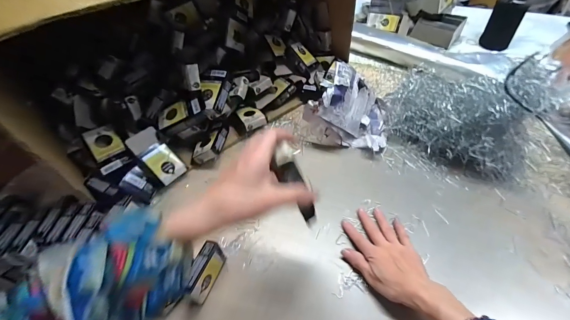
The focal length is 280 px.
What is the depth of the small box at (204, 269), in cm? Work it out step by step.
Endpoints: (218, 244), (188, 302)
Actual span ≈ 9.2 cm
Apparent span = sqrt((218 - 188)^2 + (302 - 244)^2) = 65 px
Distance = focal length * actual span / apparent span = 280 * 9.2 / 65 = 39.6 cm
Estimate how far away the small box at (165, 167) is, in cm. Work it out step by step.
Endpoints: (149, 147), (177, 179)
Actual span ≈ 7.7 cm
Apparent span = sqrt((177 - 149)^2 + (179 - 147)^2) = 43 px
Distance = focal length * actual span / apparent span = 280 * 7.7 / 43 = 50.1 cm
